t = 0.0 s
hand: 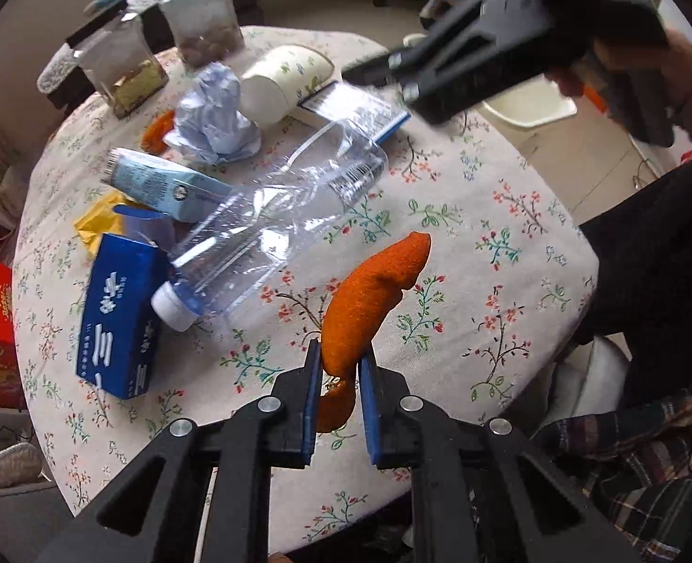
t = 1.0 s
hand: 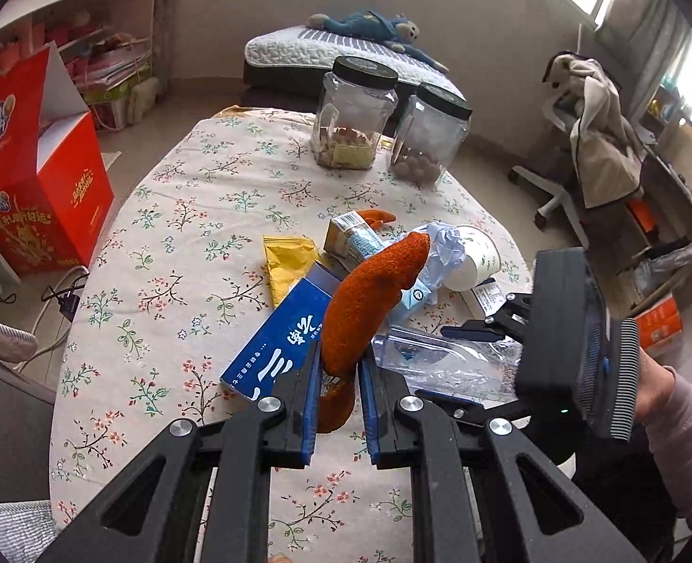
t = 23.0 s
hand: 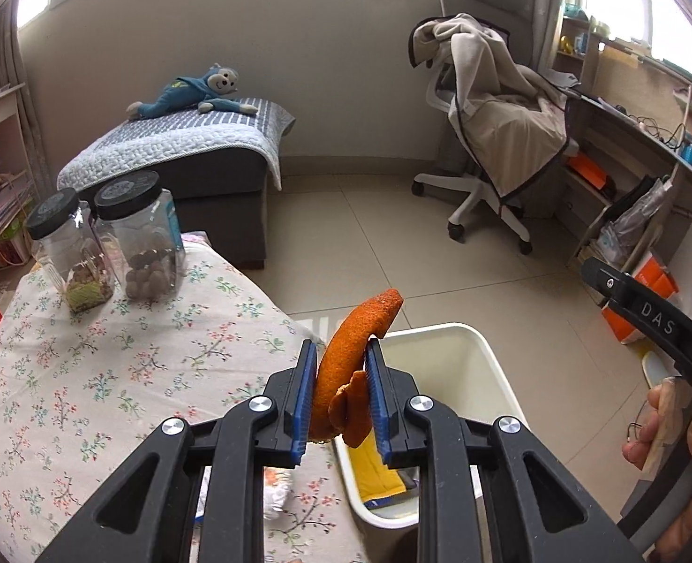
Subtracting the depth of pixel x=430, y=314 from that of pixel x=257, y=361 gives -17.1 inches.
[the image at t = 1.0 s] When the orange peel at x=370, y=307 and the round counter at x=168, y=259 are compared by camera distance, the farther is the round counter.
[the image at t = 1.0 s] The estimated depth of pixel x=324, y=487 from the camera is 7.5 inches.
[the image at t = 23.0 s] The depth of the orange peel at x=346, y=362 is 4.1 inches.
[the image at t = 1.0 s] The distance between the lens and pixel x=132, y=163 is 26.8 inches.
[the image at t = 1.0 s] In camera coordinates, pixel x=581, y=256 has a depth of 4.2 inches.
